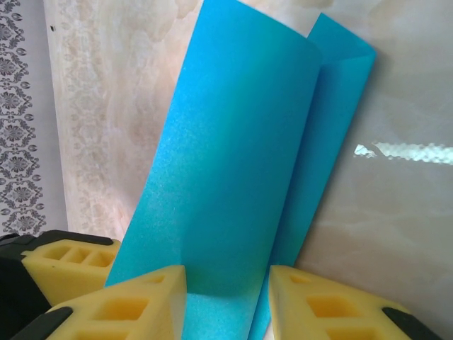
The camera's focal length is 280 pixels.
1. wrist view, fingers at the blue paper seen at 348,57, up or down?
up
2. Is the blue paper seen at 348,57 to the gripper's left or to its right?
right
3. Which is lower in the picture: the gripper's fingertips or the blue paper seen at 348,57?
the gripper's fingertips
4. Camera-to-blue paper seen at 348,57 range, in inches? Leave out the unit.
2.7
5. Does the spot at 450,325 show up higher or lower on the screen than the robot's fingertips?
lower
